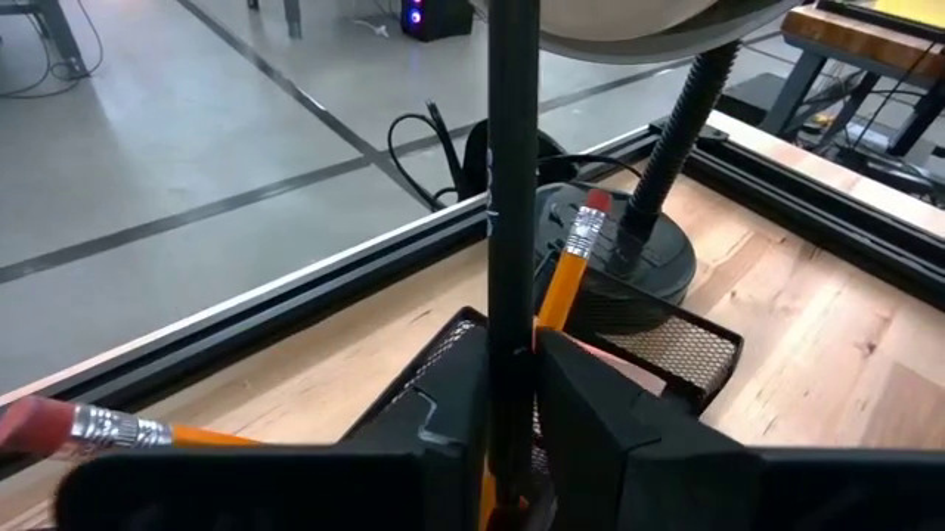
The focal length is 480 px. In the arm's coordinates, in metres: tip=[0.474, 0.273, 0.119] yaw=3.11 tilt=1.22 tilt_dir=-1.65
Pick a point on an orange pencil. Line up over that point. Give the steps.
Orange pencil: at (555, 303)
Going straight down, the gripper lands at: (519, 353)
Offset right in the image ≈ 0.023 m
Offset up in the image ≈ 0.053 m
Image right, in the arm's axes = (cos(yaw), sin(yaw)) = (cos(3.11), sin(3.11)) = (-1.000, 0.032)
Image up, in the arm's axes = (-sin(yaw), cos(yaw)) = (-0.032, -1.000)
Move = offset right · image right + offset up · image up = 0.023 · (-1.000, 0.032) + 0.053 · (-0.032, -1.000) = (-0.025, -0.052) m
New position = tip + move = (0.474, 0.273) + (-0.025, -0.052) = (0.449, 0.221) m
Distance to move = √((-0.025)² + (-0.052)²) = 0.058 m
Lined up to begin with (within 0.02 m)? 0.058 ≥ 0.02, so no
